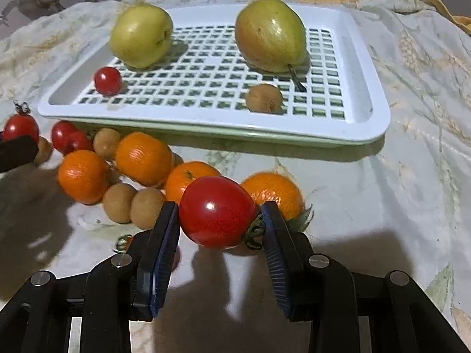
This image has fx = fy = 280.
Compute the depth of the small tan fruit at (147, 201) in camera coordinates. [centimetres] 15.8 centimetres
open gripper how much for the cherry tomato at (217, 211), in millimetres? 30 millimetres
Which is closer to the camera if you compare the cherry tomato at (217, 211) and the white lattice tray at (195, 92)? the cherry tomato
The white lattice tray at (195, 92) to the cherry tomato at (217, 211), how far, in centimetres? 16.7 centimetres
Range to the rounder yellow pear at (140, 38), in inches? 10.1 inches
